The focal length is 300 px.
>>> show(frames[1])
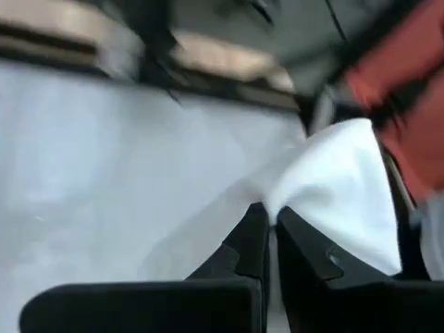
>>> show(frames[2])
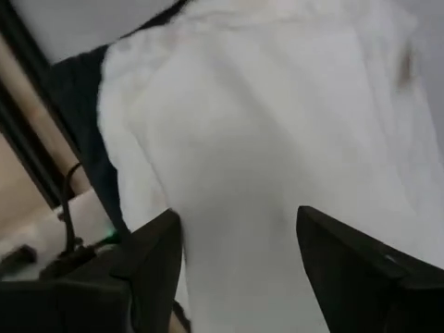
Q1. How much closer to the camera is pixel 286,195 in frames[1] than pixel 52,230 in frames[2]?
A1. 21.4 cm.

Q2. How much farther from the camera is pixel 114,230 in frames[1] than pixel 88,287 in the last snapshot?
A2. 41.2 cm.

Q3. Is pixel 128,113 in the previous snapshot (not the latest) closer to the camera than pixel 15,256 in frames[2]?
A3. No.

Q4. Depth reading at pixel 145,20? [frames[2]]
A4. Roughly 29.3 cm.

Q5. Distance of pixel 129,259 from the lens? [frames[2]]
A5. Roughly 6.6 cm.

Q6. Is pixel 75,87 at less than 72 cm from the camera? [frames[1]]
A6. Yes.

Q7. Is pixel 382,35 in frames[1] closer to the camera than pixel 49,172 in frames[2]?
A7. No.

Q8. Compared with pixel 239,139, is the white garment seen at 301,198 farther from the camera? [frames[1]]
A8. No.

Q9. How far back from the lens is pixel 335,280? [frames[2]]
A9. Roughly 8.0 cm.

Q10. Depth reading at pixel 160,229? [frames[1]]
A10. Roughly 48.1 cm.

